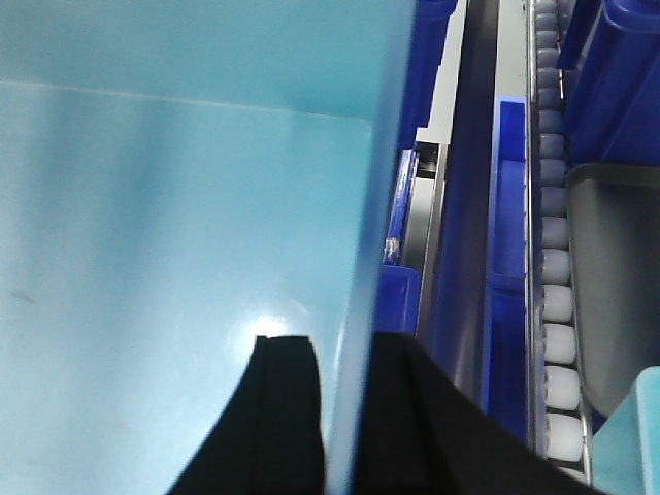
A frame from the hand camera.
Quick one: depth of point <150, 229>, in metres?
0.207 metres
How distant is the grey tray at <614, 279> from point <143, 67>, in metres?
0.400 metres
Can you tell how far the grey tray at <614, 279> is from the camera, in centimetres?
43.7 centimetres
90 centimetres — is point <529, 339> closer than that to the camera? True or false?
true
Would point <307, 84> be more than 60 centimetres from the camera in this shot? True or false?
false
